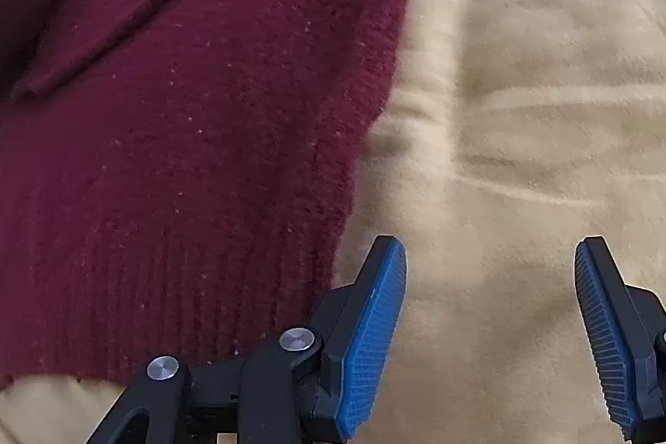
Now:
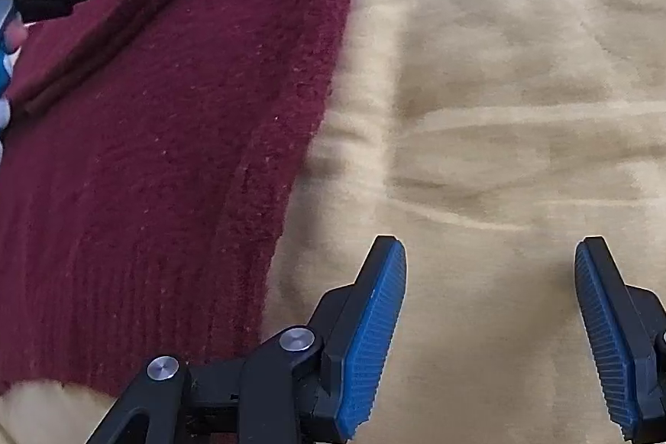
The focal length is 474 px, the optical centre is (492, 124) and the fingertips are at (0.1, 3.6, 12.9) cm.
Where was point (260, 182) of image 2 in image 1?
[331, 157]
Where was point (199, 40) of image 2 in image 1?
[233, 18]
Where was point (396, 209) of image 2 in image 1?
[467, 186]
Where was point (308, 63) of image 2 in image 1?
[375, 38]
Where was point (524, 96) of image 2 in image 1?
[592, 77]
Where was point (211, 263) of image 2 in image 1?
[268, 244]
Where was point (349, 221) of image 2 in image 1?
[418, 198]
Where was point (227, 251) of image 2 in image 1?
[293, 231]
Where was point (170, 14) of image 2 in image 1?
out of view
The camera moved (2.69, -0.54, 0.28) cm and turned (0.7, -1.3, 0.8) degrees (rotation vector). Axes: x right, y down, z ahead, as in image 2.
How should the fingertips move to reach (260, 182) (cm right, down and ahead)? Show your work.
In image 1: (331, 157)
Lens distortion: too large to triangulate
Depth ≈ 13.5 cm
Right of the camera ≈ -7.3 cm
Down from the camera ≈ 1.8 cm
From the fingertips = (right, down, depth) − fingertips = (-7.3, 1.8, 13.5) − (0.1, 3.6, 12.9) = (-7.4, -1.8, 0.6) cm
Would closing now pinch that exact spot? no
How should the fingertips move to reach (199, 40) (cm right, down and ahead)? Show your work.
In image 1: (233, 18)
Lens distortion: too large to triangulate
Depth ≈ 21.2 cm
Right of the camera ≈ -15.4 cm
Down from the camera ≈ -4.5 cm
From the fingertips = (right, down, depth) − fingertips = (-15.4, -4.5, 21.2) − (0.1, 3.6, 12.9) = (-15.5, -8.1, 8.3) cm
Would closing now pinch that exact spot? no
